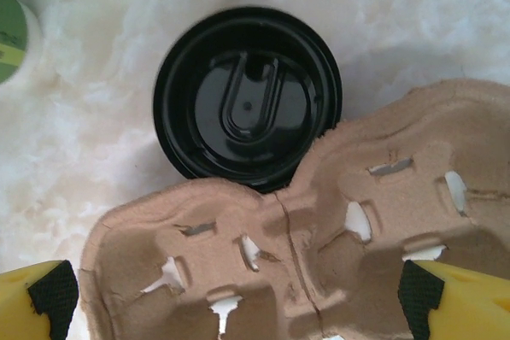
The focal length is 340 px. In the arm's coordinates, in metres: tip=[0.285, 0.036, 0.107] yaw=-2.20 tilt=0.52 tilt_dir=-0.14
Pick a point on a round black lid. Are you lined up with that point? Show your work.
Round black lid: pixel (245, 96)
Spot straight below the gripper: (274, 227)
Gap right in the picture ≈ -0.015 m
Gap up in the picture ≈ 0.063 m
Picture right, in the arm's axes = (cos(yaw), sin(yaw)) = (cos(-2.20), sin(-2.20)) = (-0.589, -0.808)
Picture up, in the arm's axes = (-sin(yaw), cos(yaw)) = (0.808, -0.589)
Move = gap right * picture right + gap up * picture up = -0.015 * (-0.589, -0.808) + 0.063 * (0.808, -0.589) = (0.060, -0.025) m
Goal = tip + move = (0.285, 0.036) + (0.060, -0.025) = (0.345, 0.011) m
Length of the move = sqrt(0.060^2 + (-0.025)^2) = 0.065 m
Lined up (within 0.02 m)? 0.065 >= 0.02, so no
